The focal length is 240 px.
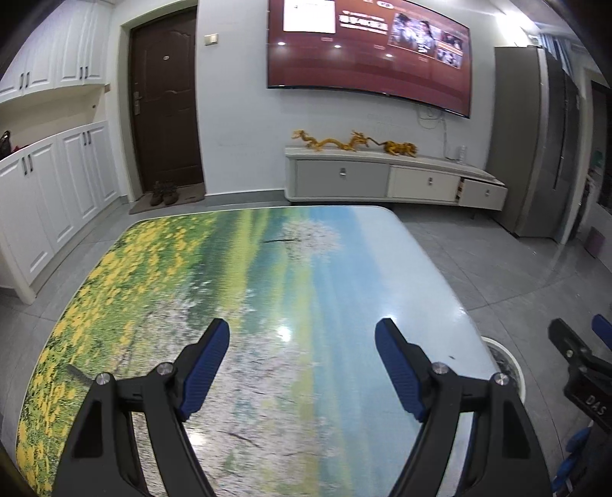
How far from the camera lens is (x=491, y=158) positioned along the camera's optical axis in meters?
1.49

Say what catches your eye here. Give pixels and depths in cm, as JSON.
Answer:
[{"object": "table", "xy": [184, 275], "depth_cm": 29.6}]

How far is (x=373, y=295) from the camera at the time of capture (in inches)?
10.63

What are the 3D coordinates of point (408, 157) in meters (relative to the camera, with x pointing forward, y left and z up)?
(1.368, -0.715, 0.677)

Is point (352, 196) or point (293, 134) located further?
point (352, 196)

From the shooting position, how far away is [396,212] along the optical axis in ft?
5.13

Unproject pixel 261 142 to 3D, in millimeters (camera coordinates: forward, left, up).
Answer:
(1436, 282, 776)

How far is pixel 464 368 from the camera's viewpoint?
0.18 metres

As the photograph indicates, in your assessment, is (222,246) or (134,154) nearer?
(222,246)

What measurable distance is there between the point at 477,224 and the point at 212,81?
222.2 cm

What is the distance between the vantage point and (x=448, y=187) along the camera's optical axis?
1.40 metres

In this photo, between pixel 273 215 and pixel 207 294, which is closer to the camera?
pixel 207 294

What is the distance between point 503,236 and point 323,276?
1946 mm

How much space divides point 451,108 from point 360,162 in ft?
3.15

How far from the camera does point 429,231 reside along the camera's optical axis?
136.6cm

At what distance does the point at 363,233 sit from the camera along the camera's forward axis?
1.269 feet

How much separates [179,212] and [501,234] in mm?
2589

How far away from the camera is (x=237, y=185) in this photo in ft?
5.28
